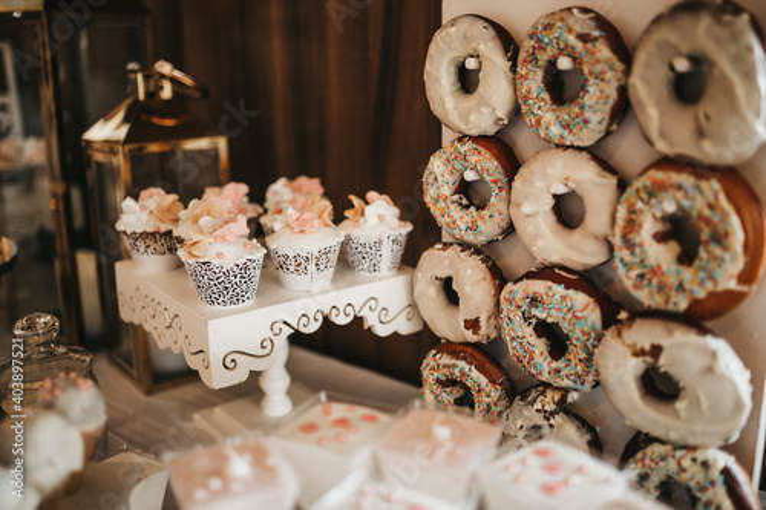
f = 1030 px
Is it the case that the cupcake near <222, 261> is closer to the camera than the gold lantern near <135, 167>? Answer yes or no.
yes
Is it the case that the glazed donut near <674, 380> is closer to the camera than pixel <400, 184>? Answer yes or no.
yes
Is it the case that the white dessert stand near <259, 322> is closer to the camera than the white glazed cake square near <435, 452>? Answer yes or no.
no
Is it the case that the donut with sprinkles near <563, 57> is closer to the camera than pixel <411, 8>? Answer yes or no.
yes
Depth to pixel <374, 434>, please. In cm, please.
I'd estimate 63.8cm.
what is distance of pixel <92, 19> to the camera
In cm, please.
It's 97.3cm away.
